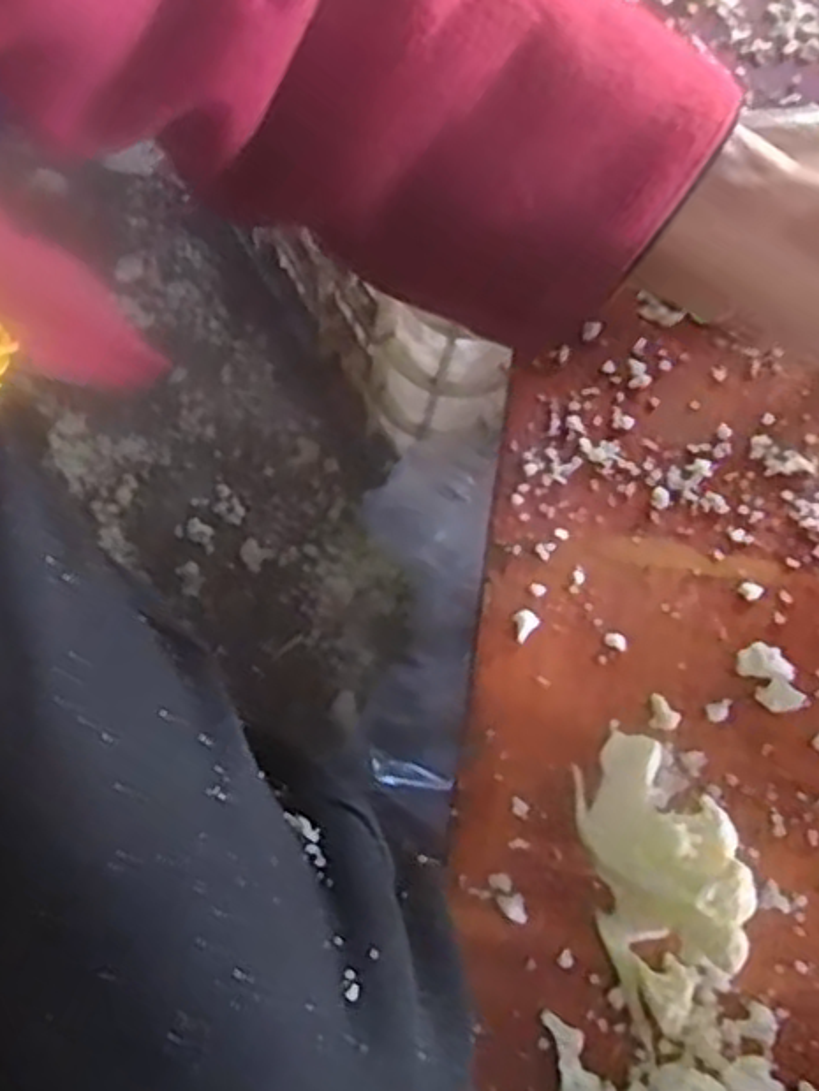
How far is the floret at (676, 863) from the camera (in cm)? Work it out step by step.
Edge pixels: (611, 730), (711, 990)
Physical size ≈ 7.5 cm
Apparent size = √((711 − 611)² + (990 − 730)²) = 279 px
Focal length ≈ 1040 px
Depth = focal length × physical size ÷ apparent size = 1040 × 7.5 ÷ 279 = 28.0 cm
